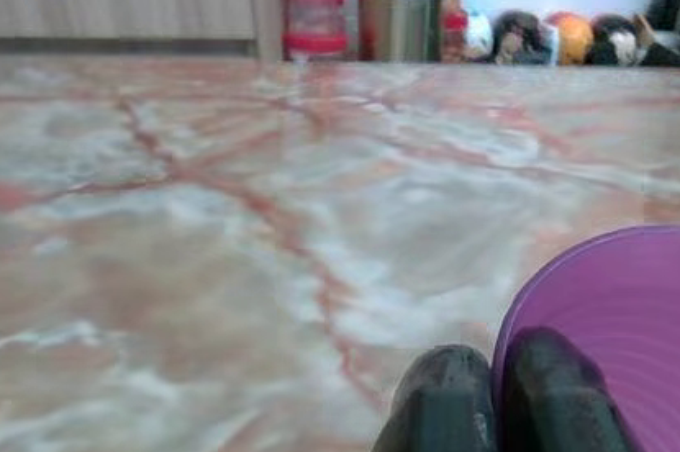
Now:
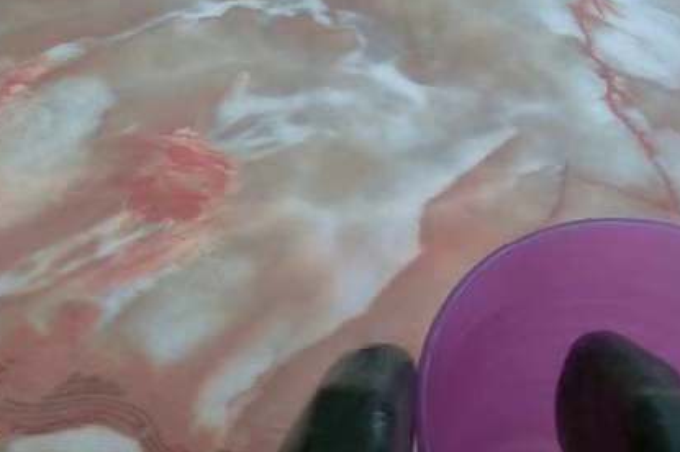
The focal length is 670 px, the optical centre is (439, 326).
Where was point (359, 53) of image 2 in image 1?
[119, 366]
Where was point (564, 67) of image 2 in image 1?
[306, 348]
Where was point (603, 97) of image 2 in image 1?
[340, 367]
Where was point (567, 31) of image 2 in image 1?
[312, 317]
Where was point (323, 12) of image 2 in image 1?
[92, 335]
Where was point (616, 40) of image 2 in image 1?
[354, 317]
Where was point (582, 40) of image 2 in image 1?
[324, 322]
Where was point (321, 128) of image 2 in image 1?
[74, 440]
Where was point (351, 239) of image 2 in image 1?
out of view
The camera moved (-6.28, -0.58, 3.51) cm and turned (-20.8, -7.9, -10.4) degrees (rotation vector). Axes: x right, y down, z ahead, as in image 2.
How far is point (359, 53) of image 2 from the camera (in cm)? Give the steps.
In image 1: (119, 366)
Lens distortion: small
With the camera's turn undone = (119, 366) rotated by (20.8, 7.9, 10.4) degrees = (232, 70)
Parallax in x = 232 - 359 = -127 px
Pixels from centre = 232 - 439 = -207 px
Depth = (focal length × move right - pixels from centre × move ahead) / parallax = (670 × (-6.28) - (-207) × 3.51) / (-127) = (-4207.6 - (-726.57)) / (-127) = -3481.03 / (-127) = 27.4 cm
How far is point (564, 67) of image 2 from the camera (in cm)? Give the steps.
In image 1: (306, 348)
Lens distortion: small
With the camera's turn undone = (306, 348) rotated by (20.8, 7.9, 10.4) degrees = (416, 82)
Parallax in x = 416 - 564 = -148 px
Pixels from centre = 416 - 439 = -23 px
Depth = (focal length × move right - pixels from centre × move ahead) / parallax = (670 × (-6.28) - (-23) × 3.51) / (-148) = (-4207.6 - (-80.73)) / (-148) = -4126.87 / (-148) = 27.9 cm
